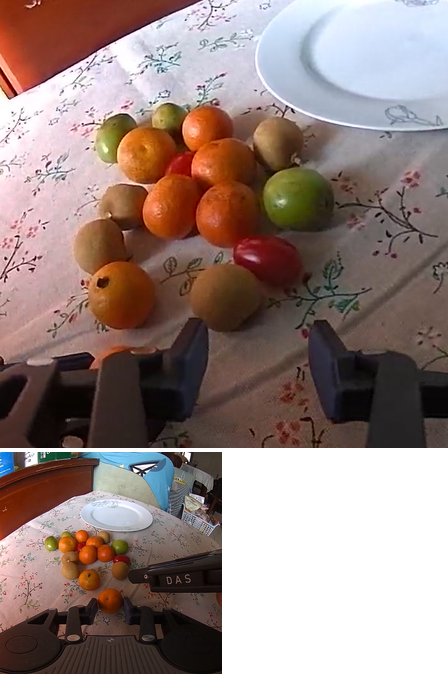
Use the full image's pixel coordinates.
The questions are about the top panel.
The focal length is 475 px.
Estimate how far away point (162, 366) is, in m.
0.10
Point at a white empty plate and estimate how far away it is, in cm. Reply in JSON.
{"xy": [408, 45], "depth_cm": 28.5}
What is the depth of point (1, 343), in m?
0.22
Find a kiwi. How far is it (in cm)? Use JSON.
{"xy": [225, 297], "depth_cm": 18.8}
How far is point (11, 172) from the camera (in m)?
0.33
